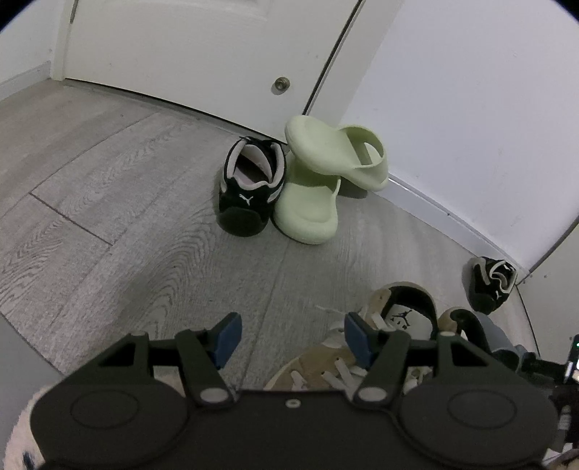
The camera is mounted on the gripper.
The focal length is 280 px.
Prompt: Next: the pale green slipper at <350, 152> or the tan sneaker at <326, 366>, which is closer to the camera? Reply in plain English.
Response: Depth-wise, of the pale green slipper at <350, 152> and the tan sneaker at <326, 366>, the nearer is the tan sneaker.

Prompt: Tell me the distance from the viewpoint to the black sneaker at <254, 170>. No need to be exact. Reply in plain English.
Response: The black sneaker at <254, 170> is at a depth of 15 in.

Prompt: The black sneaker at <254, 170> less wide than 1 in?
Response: nope

